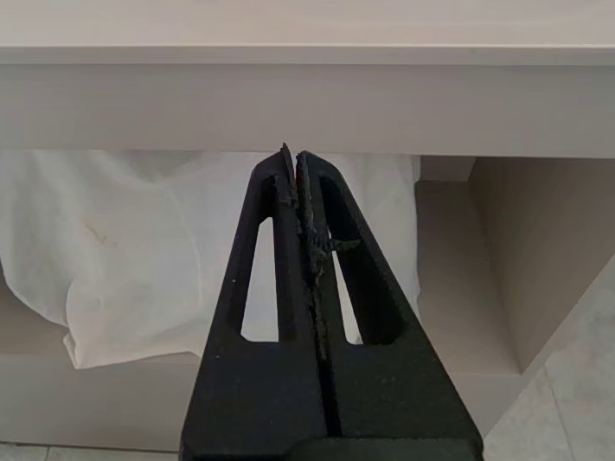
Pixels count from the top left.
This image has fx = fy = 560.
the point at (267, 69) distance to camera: 367 mm.
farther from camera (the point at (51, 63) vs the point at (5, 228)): The point at (5, 228).
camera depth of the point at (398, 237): 699 mm.
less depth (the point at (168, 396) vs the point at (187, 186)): The point at (187, 186).
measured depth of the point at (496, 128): 419 mm.
